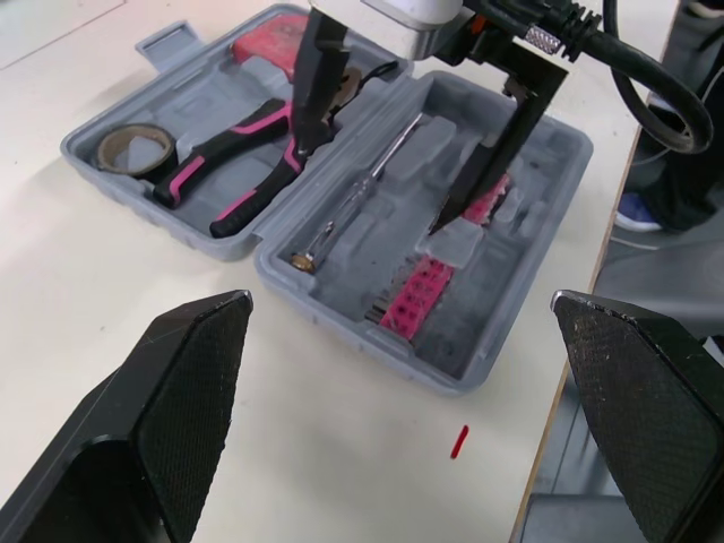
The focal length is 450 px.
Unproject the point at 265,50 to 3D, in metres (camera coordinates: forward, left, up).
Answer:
(0.296, 0.066, 0.148)

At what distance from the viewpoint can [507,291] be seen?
0.220 metres

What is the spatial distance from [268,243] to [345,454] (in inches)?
3.97

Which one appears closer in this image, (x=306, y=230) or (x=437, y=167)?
(x=306, y=230)

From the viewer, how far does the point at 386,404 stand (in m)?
0.199

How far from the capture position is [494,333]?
7.97 inches

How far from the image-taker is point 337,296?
0.715 feet

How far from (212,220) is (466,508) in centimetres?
18.1

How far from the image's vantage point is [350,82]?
293mm

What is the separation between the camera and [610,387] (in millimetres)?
82

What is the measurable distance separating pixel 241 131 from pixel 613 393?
0.770ft

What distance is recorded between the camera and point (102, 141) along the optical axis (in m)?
0.246

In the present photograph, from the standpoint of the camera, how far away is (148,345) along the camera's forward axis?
0.230 ft

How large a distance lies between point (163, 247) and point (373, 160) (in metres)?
0.124

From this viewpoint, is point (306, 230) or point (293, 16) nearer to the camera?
point (306, 230)

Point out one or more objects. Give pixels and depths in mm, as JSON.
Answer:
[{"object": "tape roll", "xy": [136, 145], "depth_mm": 251}]

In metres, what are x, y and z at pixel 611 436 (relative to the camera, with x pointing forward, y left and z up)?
(0.080, -0.045, -0.030)

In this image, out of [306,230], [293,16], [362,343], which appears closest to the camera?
[362,343]
